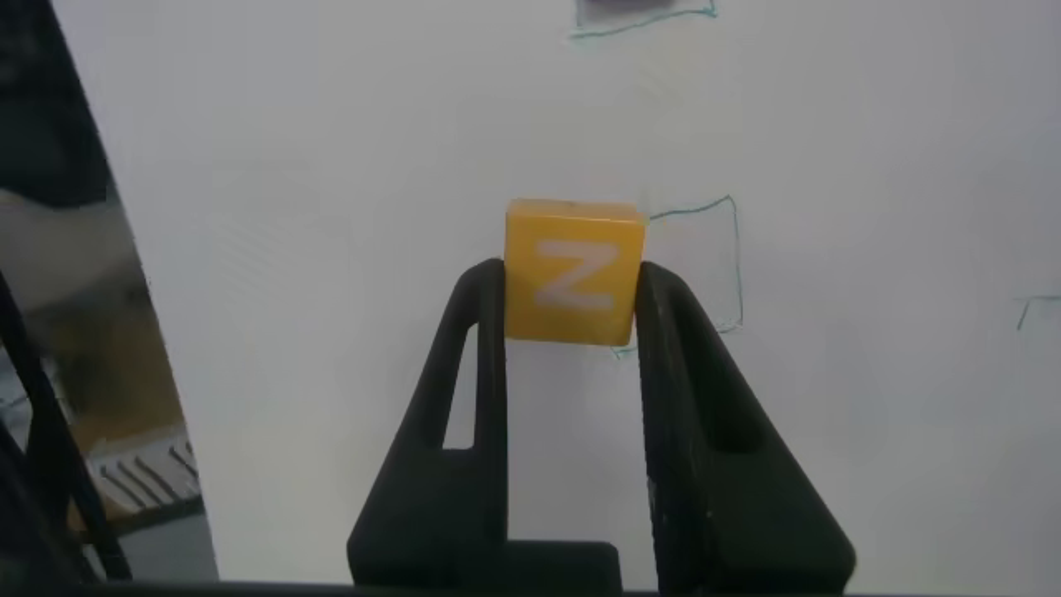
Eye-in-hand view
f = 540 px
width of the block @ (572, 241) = 30mm
